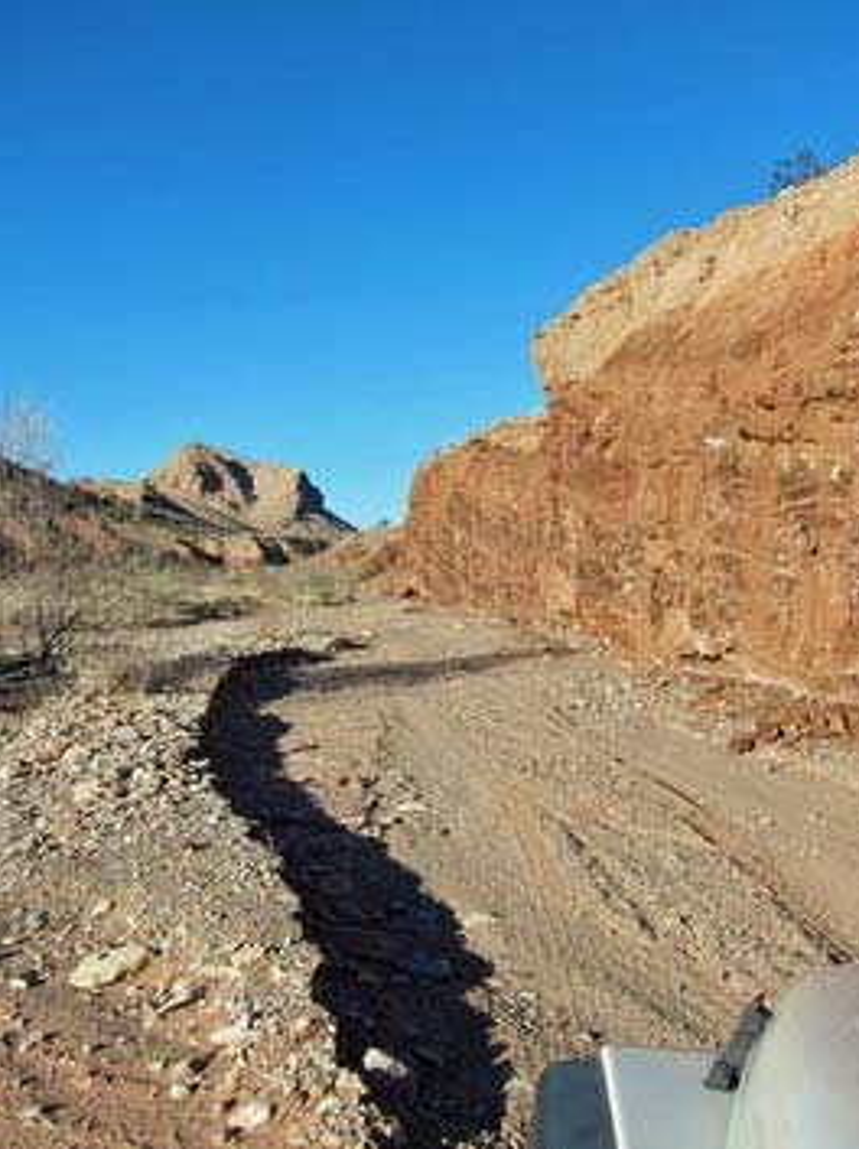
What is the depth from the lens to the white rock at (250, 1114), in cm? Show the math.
Edge pixels: (226, 1122), (273, 1109)
True size across the line of sight ≈ 15.1 cm
Apparent size = √((273 - 226)² + (1122 - 1109)²) = 49 px
Focal length ≈ 1030 px
Depth = focal length × true size / apparent size = 1030 × 15.1 / 49 = 317.4 cm
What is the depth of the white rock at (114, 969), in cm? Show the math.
Edge pixels: (67, 981), (150, 952)
True size across the line of sight ≈ 37.2 cm
Apparent size = √((150 - 67)² + (981 - 952)²) = 88 px
Depth = focal length × true size / apparent size = 1030 × 37.2 / 88 = 435.4 cm
